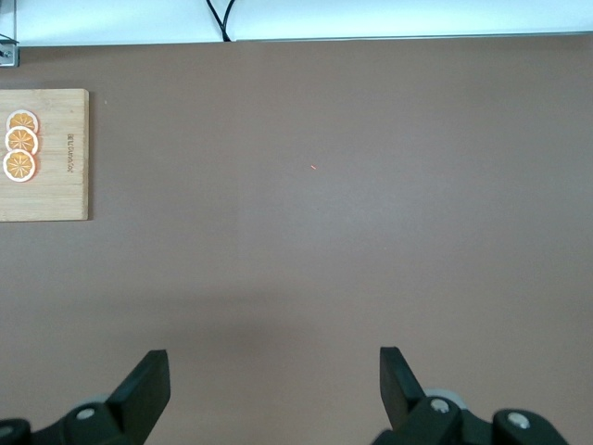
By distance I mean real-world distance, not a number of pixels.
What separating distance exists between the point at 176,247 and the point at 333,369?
35.5 centimetres

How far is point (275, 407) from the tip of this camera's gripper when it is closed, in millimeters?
538

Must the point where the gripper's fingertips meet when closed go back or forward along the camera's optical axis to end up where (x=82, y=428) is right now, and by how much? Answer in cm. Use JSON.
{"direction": "back", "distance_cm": 6.7}

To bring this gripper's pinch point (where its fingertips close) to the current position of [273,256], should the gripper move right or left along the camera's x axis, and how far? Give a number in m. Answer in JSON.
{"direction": "left", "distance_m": 0.034}

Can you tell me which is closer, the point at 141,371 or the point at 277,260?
the point at 141,371

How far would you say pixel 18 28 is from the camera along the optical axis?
26.12 inches

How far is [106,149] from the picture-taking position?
652 millimetres

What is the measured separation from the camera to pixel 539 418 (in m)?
0.096

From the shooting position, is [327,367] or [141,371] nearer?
[141,371]

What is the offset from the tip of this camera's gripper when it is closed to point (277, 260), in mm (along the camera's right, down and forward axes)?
(-27, 6, 480)

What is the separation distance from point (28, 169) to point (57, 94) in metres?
0.145

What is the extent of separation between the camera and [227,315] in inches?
25.15

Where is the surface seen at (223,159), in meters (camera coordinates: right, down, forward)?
(-0.137, -0.117, 0.653)

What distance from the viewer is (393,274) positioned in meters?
0.643

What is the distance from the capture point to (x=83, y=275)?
64.2 cm

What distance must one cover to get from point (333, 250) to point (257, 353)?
0.227 m

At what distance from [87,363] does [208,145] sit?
448 mm

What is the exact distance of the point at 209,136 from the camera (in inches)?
25.77

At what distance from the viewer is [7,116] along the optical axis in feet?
2.084

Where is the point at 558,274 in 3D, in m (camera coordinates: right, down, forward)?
(0.470, 0.092, 0.643)

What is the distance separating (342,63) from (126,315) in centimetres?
60.4

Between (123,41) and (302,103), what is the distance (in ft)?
1.163

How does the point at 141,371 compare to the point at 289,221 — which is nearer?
the point at 141,371

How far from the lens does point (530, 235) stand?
25.44 inches

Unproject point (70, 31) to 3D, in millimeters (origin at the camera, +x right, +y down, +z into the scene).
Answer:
(-426, -359, 663)
